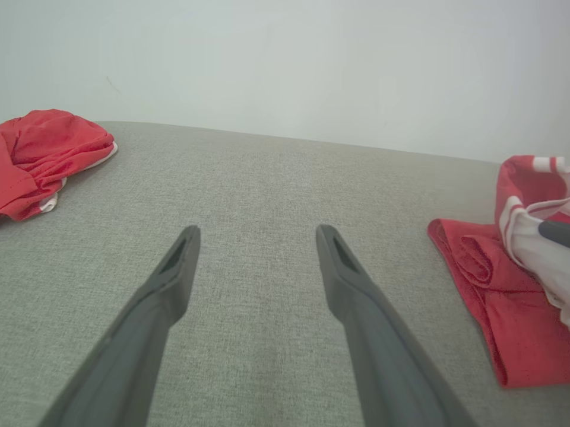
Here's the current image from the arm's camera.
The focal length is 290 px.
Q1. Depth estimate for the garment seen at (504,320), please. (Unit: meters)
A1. 0.204 meters or so.

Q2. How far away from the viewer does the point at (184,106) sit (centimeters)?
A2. Estimated at 60.0 centimeters.

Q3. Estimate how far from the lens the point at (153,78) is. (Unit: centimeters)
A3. Somewhere near 56.9 centimeters.

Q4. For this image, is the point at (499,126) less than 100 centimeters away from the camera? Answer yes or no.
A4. Yes.

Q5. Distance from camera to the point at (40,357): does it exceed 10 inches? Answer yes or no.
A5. No.

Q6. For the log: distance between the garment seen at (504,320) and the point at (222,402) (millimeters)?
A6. The distance is about 196 millimeters.

